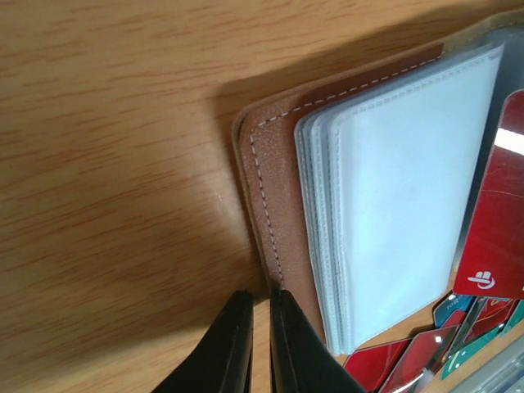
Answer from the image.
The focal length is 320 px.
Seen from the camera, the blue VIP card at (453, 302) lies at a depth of 6.8 in.
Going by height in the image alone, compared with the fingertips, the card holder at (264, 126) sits higher.
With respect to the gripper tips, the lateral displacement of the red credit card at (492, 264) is 3.6 in right.
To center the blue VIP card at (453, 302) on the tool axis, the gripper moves 4.1 in right and 2.2 in down.
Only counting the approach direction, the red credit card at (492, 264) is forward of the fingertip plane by 1.2 in.
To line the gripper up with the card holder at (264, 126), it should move 0.0 in right and 2.2 in up.
